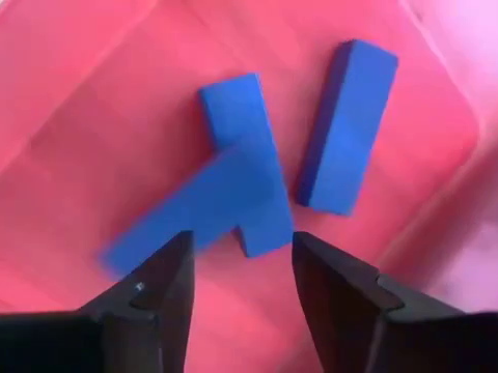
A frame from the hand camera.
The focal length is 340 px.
In its own camera frame, must the tool tip rise or drop to point straight at the blue block located at x=364, y=65? Answer in a sentence.
The gripper should go up.
Forward gap along the tool axis between gripper tips and the blue block located at x=364, y=65? A rough figure will do. Tell me briefly.
Estimated 5 cm.
Whether the blue block located at x=364, y=65 is to the gripper's right. True or false?
true
